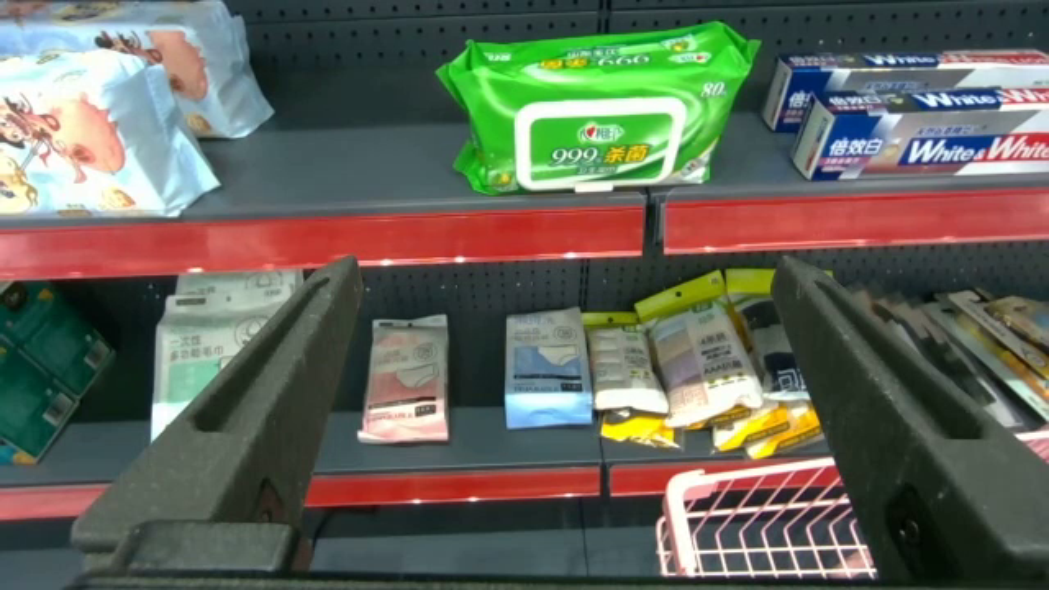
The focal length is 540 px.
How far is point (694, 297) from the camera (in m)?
0.784
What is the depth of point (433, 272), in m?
0.817
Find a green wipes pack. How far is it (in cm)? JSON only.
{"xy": [599, 108], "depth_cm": 33.8}
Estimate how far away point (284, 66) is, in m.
0.595
